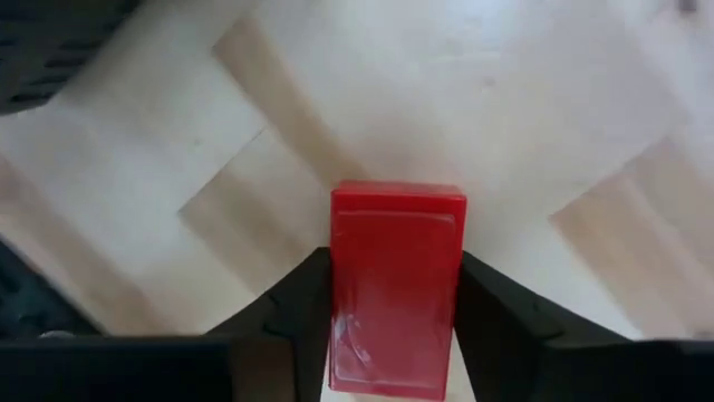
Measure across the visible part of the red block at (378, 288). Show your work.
Real size ≈ 3.0 cm
Endpoints: (333, 286), (455, 294)
Size in pixels = √((455 - 333)² + (294 - 286)²) = 122 px
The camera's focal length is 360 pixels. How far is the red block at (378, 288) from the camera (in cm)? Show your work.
Distance = focal length · real size / size in pixels = 360 · 3.0 / 122 = 8.9 cm
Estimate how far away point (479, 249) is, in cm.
10.5
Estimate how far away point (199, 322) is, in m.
0.119
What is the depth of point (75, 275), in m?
0.119
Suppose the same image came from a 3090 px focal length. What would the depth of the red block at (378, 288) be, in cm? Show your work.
Distance = focal length · real size / size in pixels = 3090 · 3.0 / 122 = 76.0 cm
